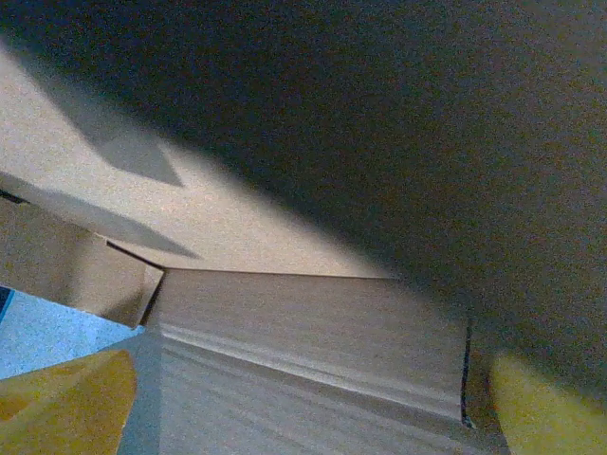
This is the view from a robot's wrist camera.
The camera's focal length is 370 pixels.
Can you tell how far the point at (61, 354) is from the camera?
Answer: 37.5 centimeters
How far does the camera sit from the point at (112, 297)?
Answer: 27.0 centimeters
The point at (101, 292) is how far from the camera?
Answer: 26.5 centimeters
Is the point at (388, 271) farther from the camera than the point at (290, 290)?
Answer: nope
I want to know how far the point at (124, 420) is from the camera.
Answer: 9.1 centimeters
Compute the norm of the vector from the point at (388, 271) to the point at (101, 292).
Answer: 21.1 centimeters
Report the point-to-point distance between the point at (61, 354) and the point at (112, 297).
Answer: 16.9 centimeters
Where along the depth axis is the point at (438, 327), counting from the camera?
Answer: 14.5 centimeters
